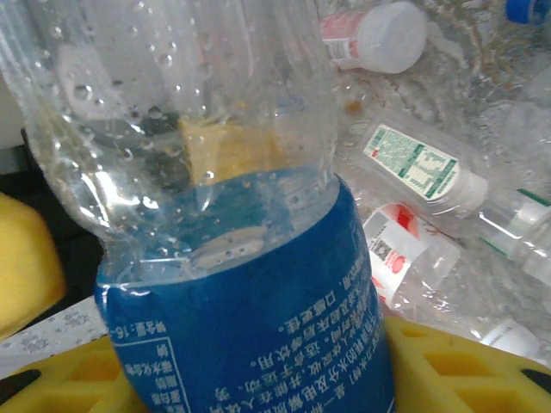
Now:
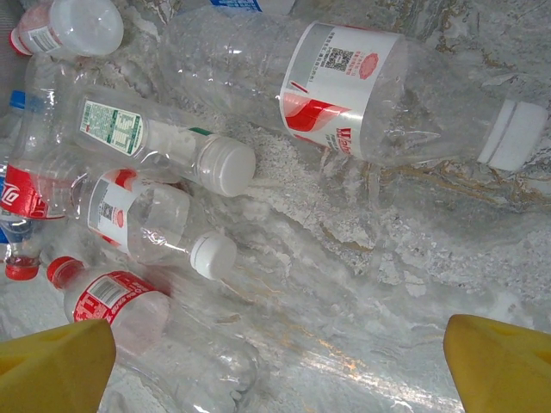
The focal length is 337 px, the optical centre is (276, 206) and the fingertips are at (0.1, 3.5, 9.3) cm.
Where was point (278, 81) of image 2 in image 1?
out of view
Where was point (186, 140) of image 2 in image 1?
[518, 206]
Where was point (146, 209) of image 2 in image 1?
[431, 264]
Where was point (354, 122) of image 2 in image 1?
out of view
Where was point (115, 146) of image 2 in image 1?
[409, 183]
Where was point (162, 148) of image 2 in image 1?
[473, 203]
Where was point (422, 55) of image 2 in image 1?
out of view
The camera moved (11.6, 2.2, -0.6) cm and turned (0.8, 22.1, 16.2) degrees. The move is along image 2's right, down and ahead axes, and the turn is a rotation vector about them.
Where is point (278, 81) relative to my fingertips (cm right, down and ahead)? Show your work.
In image 1: out of view, so can't triangulate
Estimated depth ≈ 18.4 cm
Right of the camera = (x - centre x) · depth / focal length = (278 - 276) · 18.4 / 337 = 0.1 cm
Down from the camera = (y - centre y) · depth / focal length = (81 - 206) · 18.4 / 337 = -6.8 cm
From the fingertips = (right, down, depth) - fingertips = (0.1, -6.8, 18.4) - (0.1, 3.5, 9.3) = (0.0, -10.3, 9.1) cm
Between the fingers? no
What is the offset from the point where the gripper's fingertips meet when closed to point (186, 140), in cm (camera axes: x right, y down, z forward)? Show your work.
In image 1: (518, 206)
Lens distortion: small
Without the rotation = (518, 206) rotated by (-0.8, -22.1, -16.2) degrees = (352, 170)
Parallax in x = 352 - 186 = 166 px
Pixels from centre = 352 - 276 = 76 px
Depth = (focal length · move right - pixels from centre · move ahead) / parallax = (337 · 11.6 - 76 · (-0.6)) / 166 = (3909.2 - (-45.6)) / 166 = 3954.8 / 166 = 23.8 cm
Right of the camera = (x - centre x) · depth / focal length = (186 - 276) · 23.8 / 337 = -6.4 cm
Down from the camera = (y - centre y) · depth / focal length = (140 - 206) · 23.8 / 337 = -4.7 cm
From the fingertips = (right, down, depth) - fingertips = (-6.4, -4.7, 23.8) - (0.1, 3.5, 9.3) = (-6.5, -8.2, 14.5) cm
Between the fingers? no
